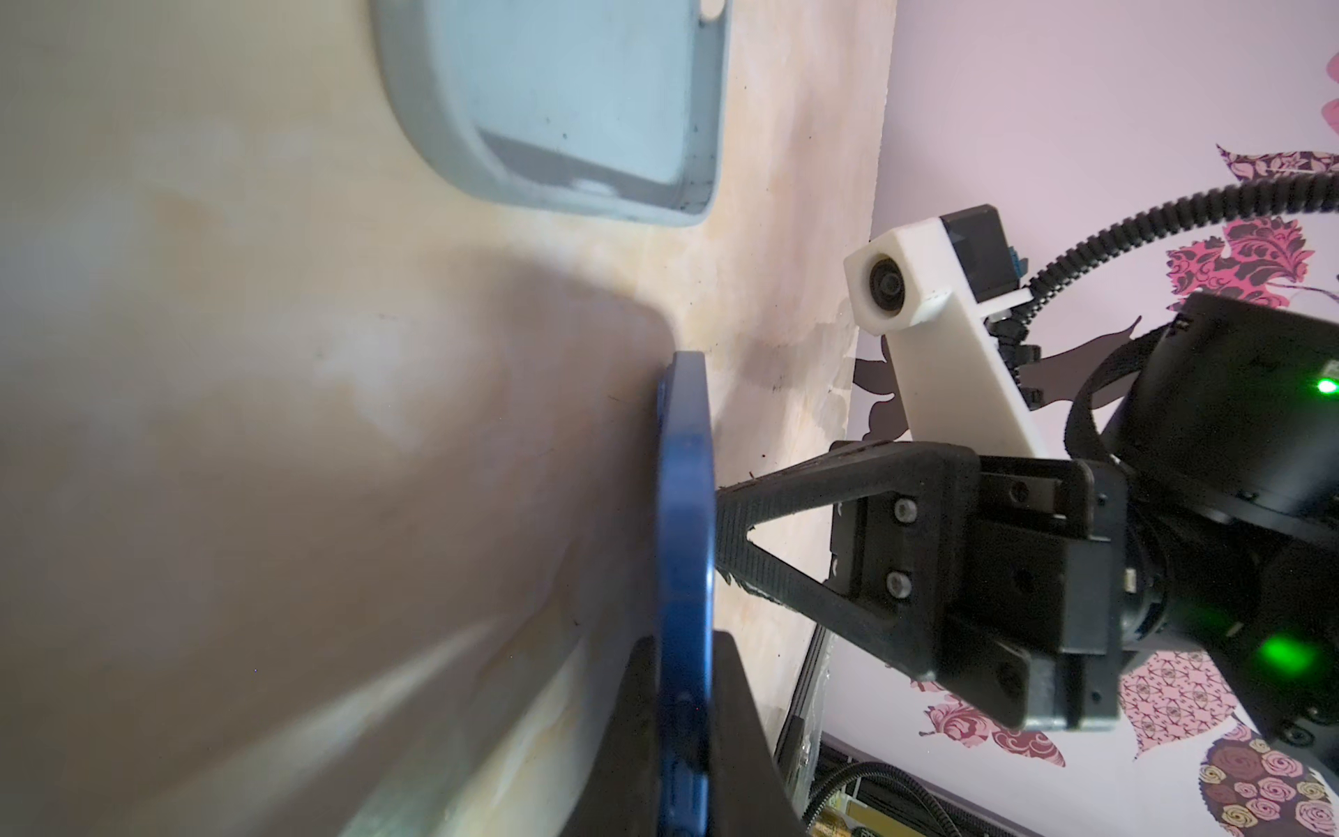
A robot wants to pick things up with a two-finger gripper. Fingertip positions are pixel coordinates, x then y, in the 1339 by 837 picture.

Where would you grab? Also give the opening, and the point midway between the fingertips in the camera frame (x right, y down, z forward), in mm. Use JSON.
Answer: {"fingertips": [[598, 347], [602, 50]], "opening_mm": 45, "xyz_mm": [-13, -31, 81]}

